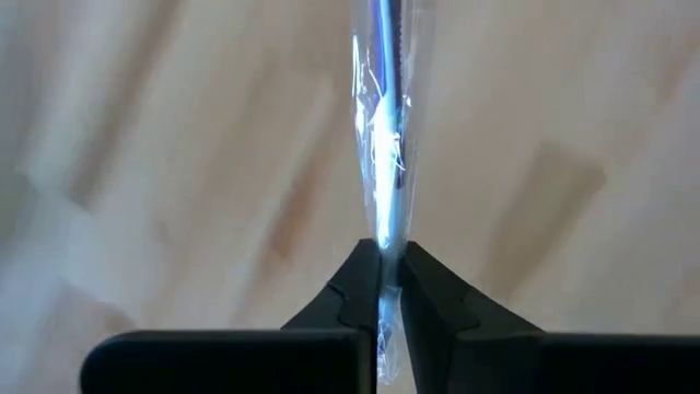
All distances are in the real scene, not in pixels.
**For the log: distance between the spot at (634, 138) and the spot at (33, 325)?**
31.6 cm.

**In three-dimensional space, how far apart are the spot at (210, 20) and the spot at (413, 60)?**
10.1 cm.

**How far is the spot at (634, 138) from me, looking through this camera?**
16.0 cm.

**what depth is the spot at (413, 60) at**
16.5 cm.

**Along the viewing direction, how far away is the spot at (210, 20)?**
17.1 cm.

